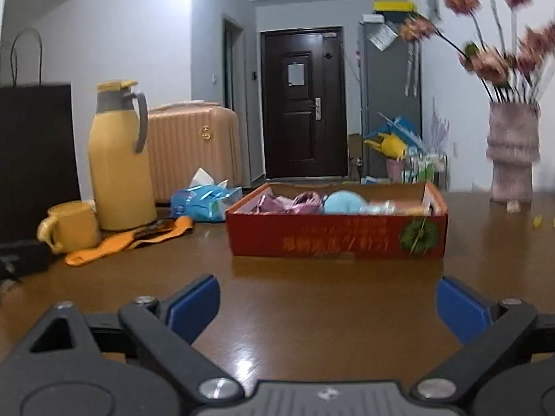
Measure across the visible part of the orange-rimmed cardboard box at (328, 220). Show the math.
True span: about 32.1 cm
Edge pixels: (226, 220), (447, 220)
Span in the image = 447 - 226 = 221 px
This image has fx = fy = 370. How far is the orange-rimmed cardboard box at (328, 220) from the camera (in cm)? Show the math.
Distance = focal length * true span / span in the image = 370 * 32.1 / 221 = 53.7 cm
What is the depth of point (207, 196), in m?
0.74
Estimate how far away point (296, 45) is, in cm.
484.7
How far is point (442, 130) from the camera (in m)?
2.48
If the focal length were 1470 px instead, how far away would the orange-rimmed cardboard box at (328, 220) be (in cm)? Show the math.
Distance = focal length * true span / span in the image = 1470 * 32.1 / 221 = 213.5 cm
